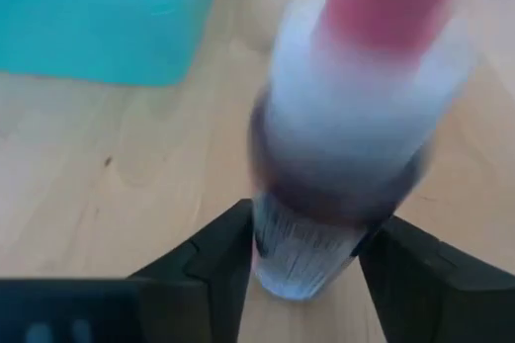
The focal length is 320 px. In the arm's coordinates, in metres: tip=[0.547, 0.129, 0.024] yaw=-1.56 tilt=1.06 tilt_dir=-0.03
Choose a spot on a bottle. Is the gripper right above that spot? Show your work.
Bottle: at (373, 65)
Spot straight below the gripper: (296, 250)
Error right in the image: about -0.002 m
Error up in the image: about -0.018 m (measured in the arm's xy plane; from this camera angle, the point appears above the landing spot)
Image right, in the arm's axes = (cos(yaw), sin(yaw)) = (cos(-1.56), sin(-1.56)) = (0.011, -1.000)
Image up, in the arm's axes = (-sin(yaw), cos(yaw)) = (1.000, 0.011)
Move = error right * image right + error up * image up = -0.002 * (0.011, -1.000) + (-0.018) * (1.000, 0.011) = (-0.018, 0.002) m
Goal = tip + move = (0.547, 0.129) + (-0.018, 0.002) = (0.529, 0.131) m
Length of the move = sqrt((-0.018)^2 + 0.002^2) = 0.018 m
Lined up (within 0.02 m)? 0.018 < 0.02, so yes
